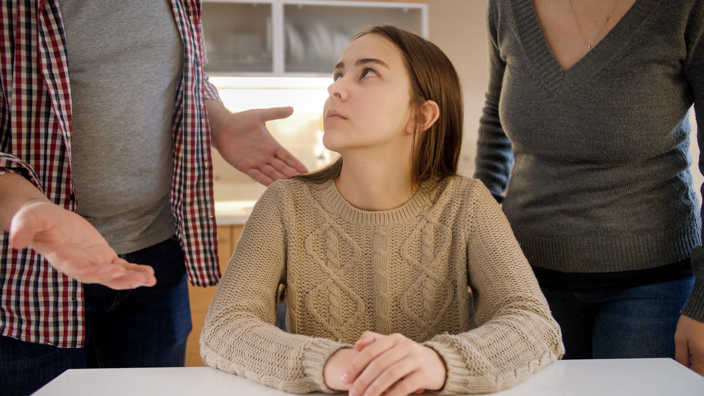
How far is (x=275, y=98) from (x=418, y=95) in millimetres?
1915

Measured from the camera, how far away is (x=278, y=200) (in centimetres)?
108

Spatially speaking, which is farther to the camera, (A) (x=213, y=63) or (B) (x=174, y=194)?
(A) (x=213, y=63)

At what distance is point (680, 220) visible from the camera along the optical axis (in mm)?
1020

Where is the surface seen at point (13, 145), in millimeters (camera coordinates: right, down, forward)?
(-546, -85, 847)

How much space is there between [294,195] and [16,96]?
1.69ft

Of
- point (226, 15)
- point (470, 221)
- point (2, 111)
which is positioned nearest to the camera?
point (2, 111)

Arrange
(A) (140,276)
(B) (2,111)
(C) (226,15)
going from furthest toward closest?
(C) (226,15)
(B) (2,111)
(A) (140,276)

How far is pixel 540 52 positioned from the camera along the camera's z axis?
3.55 feet

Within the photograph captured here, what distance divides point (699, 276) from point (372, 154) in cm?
62

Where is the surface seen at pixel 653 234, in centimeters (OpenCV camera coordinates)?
(58, 7, 101)

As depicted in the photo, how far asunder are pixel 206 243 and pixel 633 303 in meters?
0.85

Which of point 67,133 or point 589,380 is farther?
point 67,133

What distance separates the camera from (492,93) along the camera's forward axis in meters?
1.28

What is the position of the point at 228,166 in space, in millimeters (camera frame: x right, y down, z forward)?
(-695, -177, 2949)

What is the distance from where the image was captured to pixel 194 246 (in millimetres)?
1065

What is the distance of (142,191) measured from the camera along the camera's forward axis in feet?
3.31

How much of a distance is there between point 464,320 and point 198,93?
2.25ft

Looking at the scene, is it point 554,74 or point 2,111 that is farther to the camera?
point 554,74

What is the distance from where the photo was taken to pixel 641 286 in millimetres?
1015

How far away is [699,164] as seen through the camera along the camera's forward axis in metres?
0.96

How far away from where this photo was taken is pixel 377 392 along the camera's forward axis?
66 cm

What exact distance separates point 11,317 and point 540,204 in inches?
40.1
